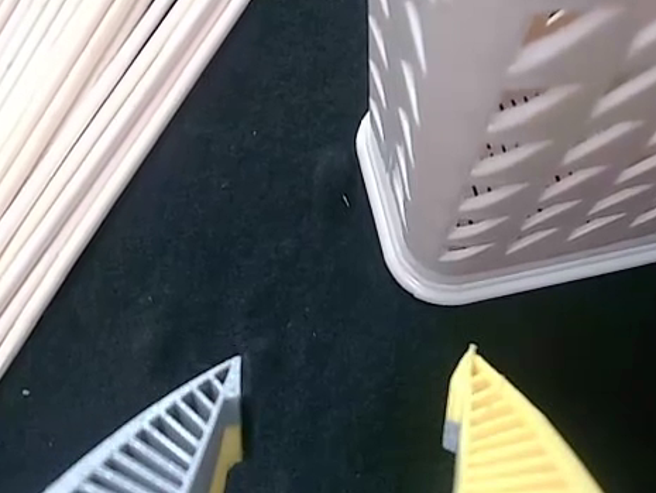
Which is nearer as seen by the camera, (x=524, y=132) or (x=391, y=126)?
(x=524, y=132)

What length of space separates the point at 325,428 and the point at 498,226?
7.3 cm

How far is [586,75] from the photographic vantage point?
0.337ft

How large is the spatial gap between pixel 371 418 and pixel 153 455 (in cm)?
9.2

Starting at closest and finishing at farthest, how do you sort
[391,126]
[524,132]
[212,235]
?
[524,132], [391,126], [212,235]

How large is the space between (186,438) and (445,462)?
0.094 m

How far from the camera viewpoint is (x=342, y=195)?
0.669 ft

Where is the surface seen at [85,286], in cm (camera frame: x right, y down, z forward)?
(-7.7, 1.2, 19.7)

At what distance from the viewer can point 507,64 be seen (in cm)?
9.6

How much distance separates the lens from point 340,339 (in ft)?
0.614

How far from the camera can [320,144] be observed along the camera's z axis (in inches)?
8.31

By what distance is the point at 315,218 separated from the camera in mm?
202

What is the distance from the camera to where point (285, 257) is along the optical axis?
0.647ft

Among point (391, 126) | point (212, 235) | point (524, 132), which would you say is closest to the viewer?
point (524, 132)

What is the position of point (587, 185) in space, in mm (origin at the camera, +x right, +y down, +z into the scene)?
(55, -13, 142)

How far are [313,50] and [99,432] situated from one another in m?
0.143

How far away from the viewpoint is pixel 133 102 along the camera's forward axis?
0.217m

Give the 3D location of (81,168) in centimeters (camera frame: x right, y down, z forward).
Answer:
(-8.2, -2.6, 20.9)

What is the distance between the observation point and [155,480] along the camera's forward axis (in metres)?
0.092

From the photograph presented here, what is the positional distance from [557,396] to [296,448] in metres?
0.073

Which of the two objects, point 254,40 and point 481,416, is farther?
point 254,40

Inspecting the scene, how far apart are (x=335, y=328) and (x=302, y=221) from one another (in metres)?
0.036

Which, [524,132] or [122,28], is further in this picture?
[122,28]
